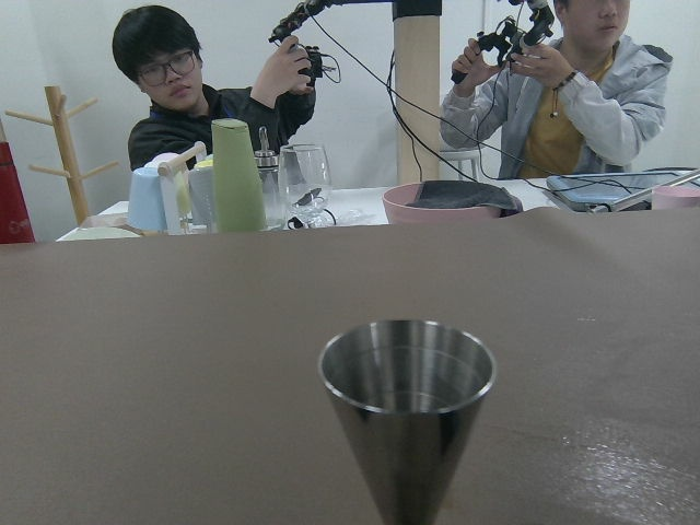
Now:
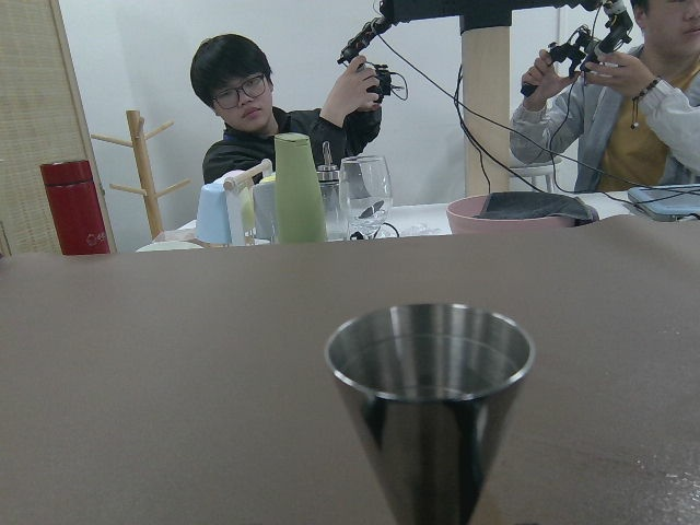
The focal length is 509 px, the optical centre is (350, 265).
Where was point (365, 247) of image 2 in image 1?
[307, 238]
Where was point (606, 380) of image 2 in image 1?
[535, 365]
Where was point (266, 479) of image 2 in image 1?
[233, 473]
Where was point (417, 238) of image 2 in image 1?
[357, 228]
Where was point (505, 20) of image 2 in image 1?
[436, 9]
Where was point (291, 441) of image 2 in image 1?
[253, 434]
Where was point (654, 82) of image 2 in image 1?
[572, 74]
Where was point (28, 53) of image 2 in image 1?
out of view
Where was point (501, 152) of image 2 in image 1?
[432, 139]
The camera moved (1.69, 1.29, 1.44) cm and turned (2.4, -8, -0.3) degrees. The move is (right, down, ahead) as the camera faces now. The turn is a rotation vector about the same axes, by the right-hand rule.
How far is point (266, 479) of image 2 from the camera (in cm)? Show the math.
In image 1: (233, 473)
Lens distortion: small
Corrected for the turn = (233, 473) rotated by (-2.4, 8, 0.3) degrees = (303, 493)
Shift in x = 303 - 266 = 37 px
Pixels from centre = 303 - 350 = -47 px
Depth = (focal length * move right - pixels from centre * move ahead) / shift = (509 * 1.69 - (-47) * 1.44) / 37 = (860.21 - (-67.68)) / 37 = 927.89 / 37 = 25.1 cm
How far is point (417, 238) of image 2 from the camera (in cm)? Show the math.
In image 1: (357, 228)
Lens distortion: small
Corrected for the turn = (357, 228) rotated by (-2.4, 8, 0.3) degrees = (429, 249)
Shift in x = 429 - 417 = 12 px
Pixels from centre = 429 - 350 = 79 px
Depth = (focal length * move right - pixels from centre * move ahead) / shift = (509 * 1.69 - 79 * 1.44) / 12 = (860.21 - 113.76) / 12 = 746.45 / 12 = 62.2 cm
